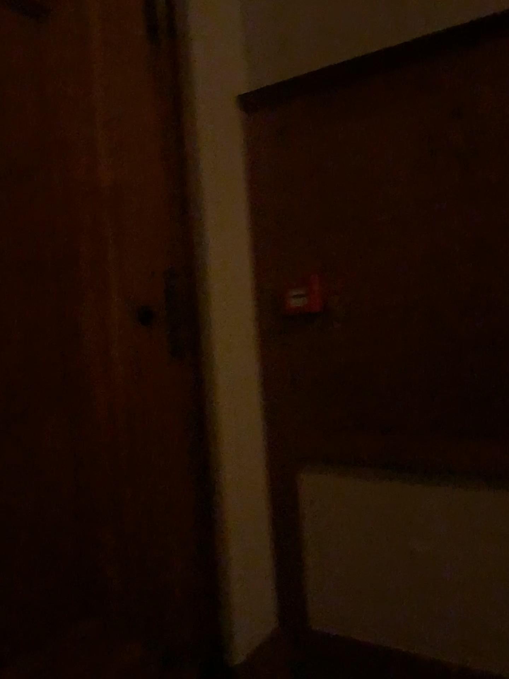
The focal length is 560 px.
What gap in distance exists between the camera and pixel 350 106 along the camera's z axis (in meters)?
1.93

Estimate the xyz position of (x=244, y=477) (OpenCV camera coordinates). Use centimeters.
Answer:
(-4, 55, 215)

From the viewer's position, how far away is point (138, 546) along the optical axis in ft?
5.75

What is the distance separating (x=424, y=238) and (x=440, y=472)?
76 cm

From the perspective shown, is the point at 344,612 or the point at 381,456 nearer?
the point at 381,456

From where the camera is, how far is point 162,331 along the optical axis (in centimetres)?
194

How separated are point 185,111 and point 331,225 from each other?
65 centimetres

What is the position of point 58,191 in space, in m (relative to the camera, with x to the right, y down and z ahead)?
(-0.54, -0.39, 1.56)

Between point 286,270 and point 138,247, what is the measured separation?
1.83 ft

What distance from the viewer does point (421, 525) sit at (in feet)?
6.24

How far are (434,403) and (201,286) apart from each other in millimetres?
877

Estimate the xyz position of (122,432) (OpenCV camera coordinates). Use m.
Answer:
(-0.40, 0.31, 1.72)

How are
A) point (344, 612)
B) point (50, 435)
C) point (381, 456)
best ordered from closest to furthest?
point (50, 435), point (381, 456), point (344, 612)

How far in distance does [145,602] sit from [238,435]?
2.14ft

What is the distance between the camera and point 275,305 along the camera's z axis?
6.91 ft

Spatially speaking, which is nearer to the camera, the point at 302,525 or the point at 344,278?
the point at 344,278

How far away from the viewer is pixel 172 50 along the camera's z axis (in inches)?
77.3

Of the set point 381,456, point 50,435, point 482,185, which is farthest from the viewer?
point 381,456

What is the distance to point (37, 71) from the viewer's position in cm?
152

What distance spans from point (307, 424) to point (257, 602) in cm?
73

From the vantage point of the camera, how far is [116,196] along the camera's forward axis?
1743mm

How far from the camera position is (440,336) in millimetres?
1809

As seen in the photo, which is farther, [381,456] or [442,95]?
[381,456]
